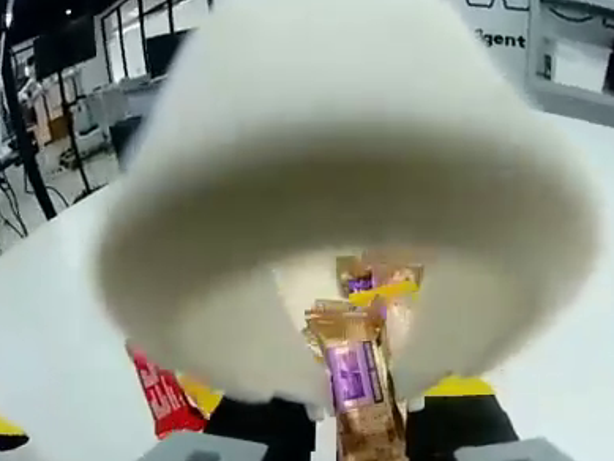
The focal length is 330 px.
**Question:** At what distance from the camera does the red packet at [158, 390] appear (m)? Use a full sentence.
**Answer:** The red packet at [158, 390] lies at roughly 0.190 m from the camera.

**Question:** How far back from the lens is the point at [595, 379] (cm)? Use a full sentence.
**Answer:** The point at [595, 379] appears at a camera distance of 15.0 cm.

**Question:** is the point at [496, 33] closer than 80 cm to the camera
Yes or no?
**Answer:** no

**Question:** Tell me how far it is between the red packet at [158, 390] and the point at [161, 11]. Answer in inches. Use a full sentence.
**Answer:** The direct distance between the red packet at [158, 390] and the point at [161, 11] works out to 208.1 in.

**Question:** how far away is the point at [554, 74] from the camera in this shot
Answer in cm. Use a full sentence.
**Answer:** The distance between the lens and the point at [554, 74] is 132.9 cm.

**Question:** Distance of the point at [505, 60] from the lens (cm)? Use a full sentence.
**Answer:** The distance from the camera to the point at [505, 60] is 182.3 cm.

